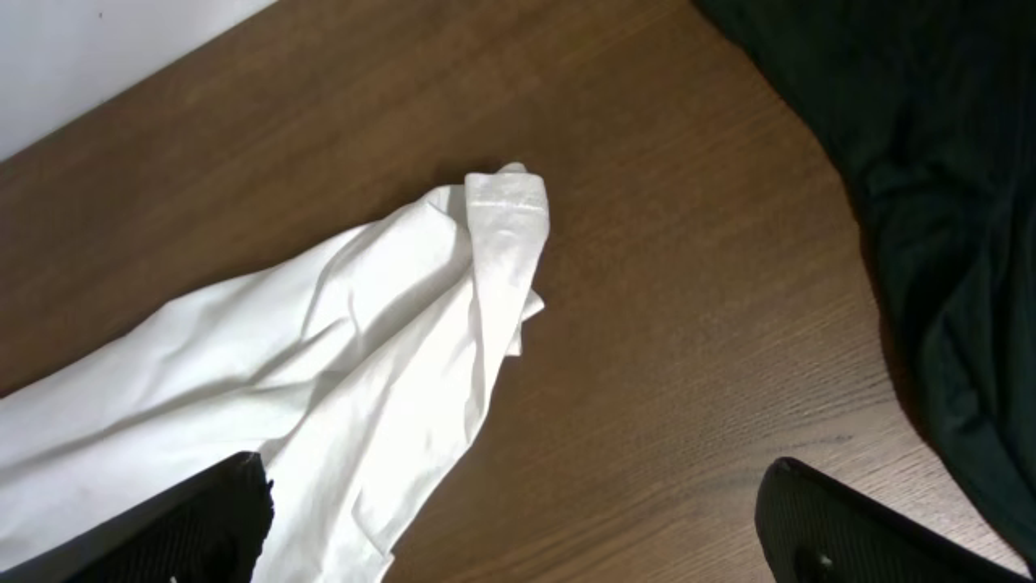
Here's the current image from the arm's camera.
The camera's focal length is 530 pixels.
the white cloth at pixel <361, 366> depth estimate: 304 millimetres
